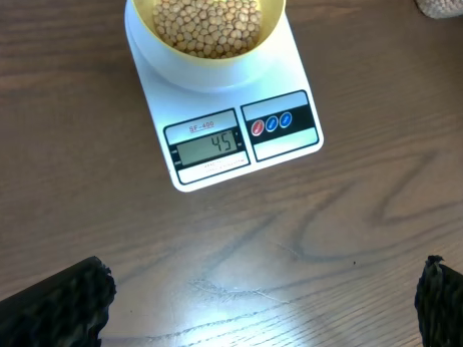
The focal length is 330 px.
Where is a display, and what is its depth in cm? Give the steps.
Location: (217, 144)
Edges: (180, 155), (234, 139)
Size in pixels = √((234 - 180)² + (155 - 139)²) = 56 px
True size ≈ 5.1 cm
Depth = focal length · true size / size in pixels = 330 · 5.1 / 56 = 30.1 cm
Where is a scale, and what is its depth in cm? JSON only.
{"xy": [233, 130], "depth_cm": 30.6}
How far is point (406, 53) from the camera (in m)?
0.38
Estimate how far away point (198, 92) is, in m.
0.30
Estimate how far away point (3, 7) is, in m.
0.29
